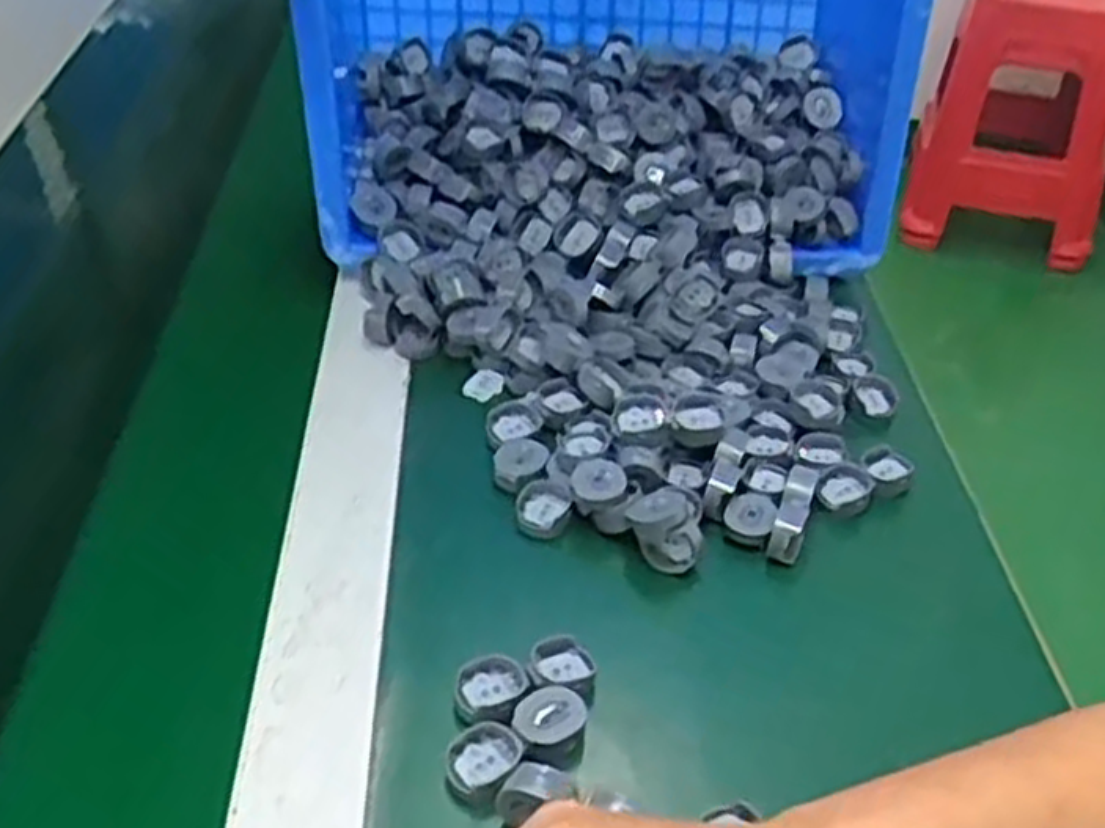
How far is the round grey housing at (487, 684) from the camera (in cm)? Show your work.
Opposite edges: (455, 686), (530, 686)
Real span: about 3.1 cm
Span in the image = 530 - 455 = 75 px
Focal length: about 1110 px
Distance = focal length * real span / span in the image = 1110 * 3.1 / 75 = 45.9 cm
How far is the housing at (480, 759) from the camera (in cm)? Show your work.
Opposite edges: (506, 725), (454, 797)
Real span: about 3.4 cm
Span in the image = sqrt((506 - 454)^2 + (797 - 725)^2) = 89 px
Distance = focal length * real span / span in the image = 1110 * 3.4 / 89 = 42.4 cm
